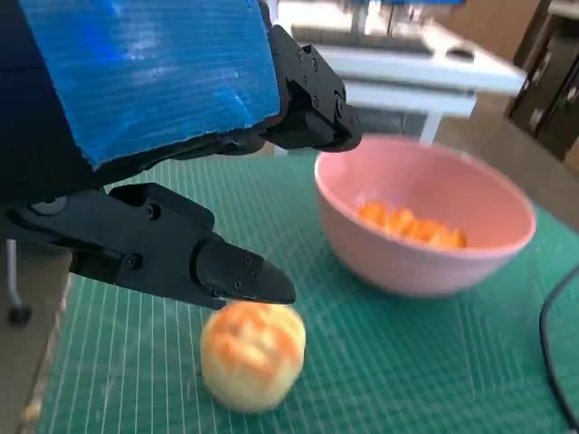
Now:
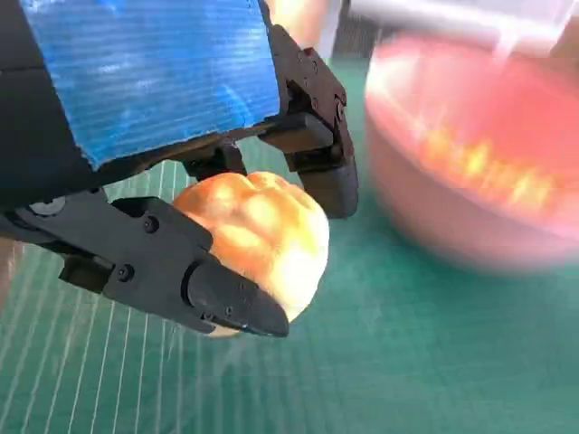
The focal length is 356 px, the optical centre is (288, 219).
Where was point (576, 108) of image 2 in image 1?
[460, 187]
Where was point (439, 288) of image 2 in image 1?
[385, 331]
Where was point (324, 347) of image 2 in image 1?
[301, 387]
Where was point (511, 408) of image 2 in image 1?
[447, 414]
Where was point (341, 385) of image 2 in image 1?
[318, 414]
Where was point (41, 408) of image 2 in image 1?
out of view
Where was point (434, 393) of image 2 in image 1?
[389, 411]
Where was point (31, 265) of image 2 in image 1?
[62, 351]
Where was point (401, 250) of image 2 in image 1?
[353, 305]
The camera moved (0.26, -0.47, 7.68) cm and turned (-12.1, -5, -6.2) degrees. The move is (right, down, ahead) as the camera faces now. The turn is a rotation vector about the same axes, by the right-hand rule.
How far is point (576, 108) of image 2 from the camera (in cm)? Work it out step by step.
Same point in image 1: (460, 187)
Lens distortion: small
Corrected for the turn = (460, 187) rotated by (12.1, 5, 6.2) degrees = (515, 128)
Shift in x = 515 - 576 = -61 px
Pixels from centre = 515 - 288 = 227 px
Depth = (focal length * move right - pixels from centre * move ahead) / shift = (356 * 0.26 - 227 * 7.68) / (-61) = (92.56 - 1743.36) / (-61) = -1650.8 / (-61) = 27.1 cm
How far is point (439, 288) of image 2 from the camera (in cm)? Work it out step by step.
Same point in image 1: (385, 331)
Lens distortion: small
Corrected for the turn = (385, 331) rotated by (12.1, 5, 6.2) degrees = (405, 265)
Shift in x = 405 - 439 = -34 px
Pixels from centre = 405 - 288 = 117 px
Depth = (focal length * move right - pixels from centre * move ahead) / shift = (356 * 0.26 - 117 * 7.68) / (-34) = (92.56 - 898.56) / (-34) = -806 / (-34) = 23.7 cm
